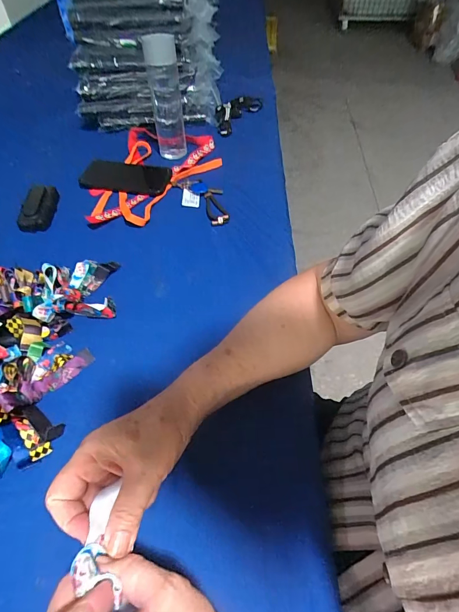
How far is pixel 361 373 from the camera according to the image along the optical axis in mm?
1247

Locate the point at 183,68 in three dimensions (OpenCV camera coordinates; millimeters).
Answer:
(-97, -504, 748)

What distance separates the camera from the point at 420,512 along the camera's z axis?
20.2 centimetres

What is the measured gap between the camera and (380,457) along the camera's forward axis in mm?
234

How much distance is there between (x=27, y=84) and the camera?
29.47 inches

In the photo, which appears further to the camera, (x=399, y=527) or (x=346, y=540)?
(x=346, y=540)

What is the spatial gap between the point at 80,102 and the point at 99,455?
78.5 centimetres

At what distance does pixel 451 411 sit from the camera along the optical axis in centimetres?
20.4

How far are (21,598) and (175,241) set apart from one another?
44.0cm

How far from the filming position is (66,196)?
2.098 feet

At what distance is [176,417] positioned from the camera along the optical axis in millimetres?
294

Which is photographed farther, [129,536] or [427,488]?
[129,536]

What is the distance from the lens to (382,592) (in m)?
0.296

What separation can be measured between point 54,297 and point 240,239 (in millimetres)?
291

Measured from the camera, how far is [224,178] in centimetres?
69.8

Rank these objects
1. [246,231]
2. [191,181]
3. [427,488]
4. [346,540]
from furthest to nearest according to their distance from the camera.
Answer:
[191,181] → [246,231] → [346,540] → [427,488]

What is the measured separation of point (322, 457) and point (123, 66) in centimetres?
84.4

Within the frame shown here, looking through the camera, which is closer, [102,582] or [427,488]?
[427,488]

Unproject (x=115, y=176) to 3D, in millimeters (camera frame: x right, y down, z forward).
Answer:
(-234, -263, 718)

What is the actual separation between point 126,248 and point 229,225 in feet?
0.566

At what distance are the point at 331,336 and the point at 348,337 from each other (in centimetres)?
2.5

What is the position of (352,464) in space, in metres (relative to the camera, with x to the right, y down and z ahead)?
(0.131, 0.168, 0.373)

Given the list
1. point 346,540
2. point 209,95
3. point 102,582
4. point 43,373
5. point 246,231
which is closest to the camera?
point 102,582
